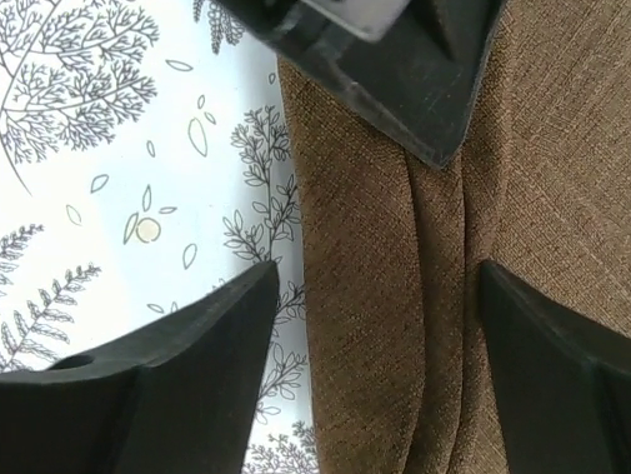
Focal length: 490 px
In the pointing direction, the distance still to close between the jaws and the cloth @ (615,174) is 3 centimetres.
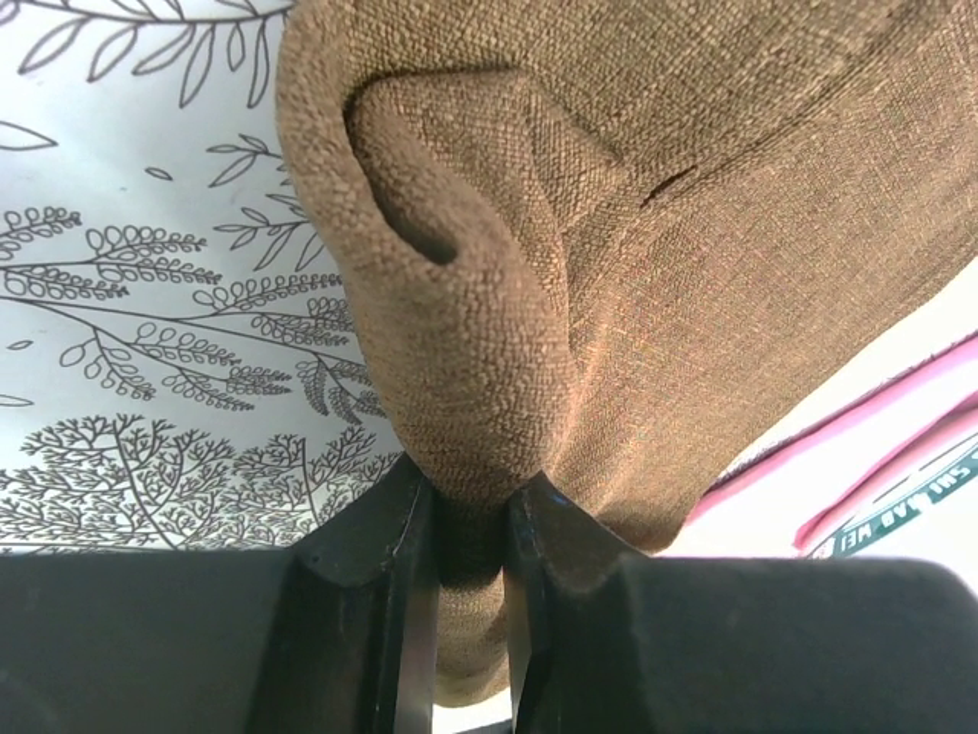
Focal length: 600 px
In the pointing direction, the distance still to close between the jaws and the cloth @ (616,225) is 2 centimetres.
